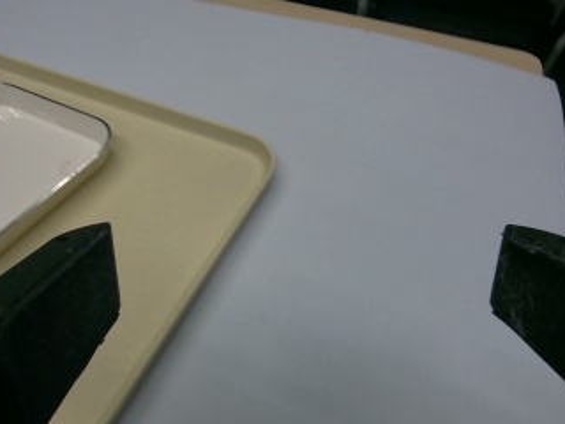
Prompt: What's the z-distance of the surface at (401, 384) from the camera?
Response: 19.2 centimetres

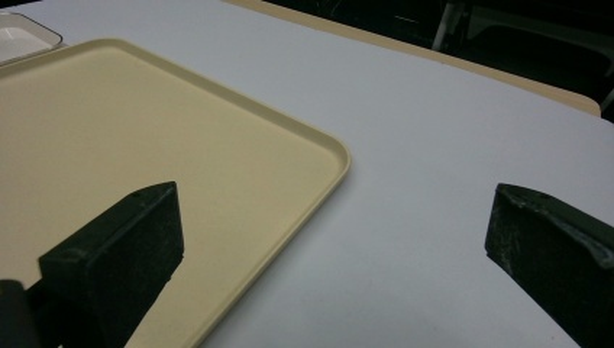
Prompt: What's the z-distance of the surface at (68, 123) from the camera?
Response: 29.3 centimetres

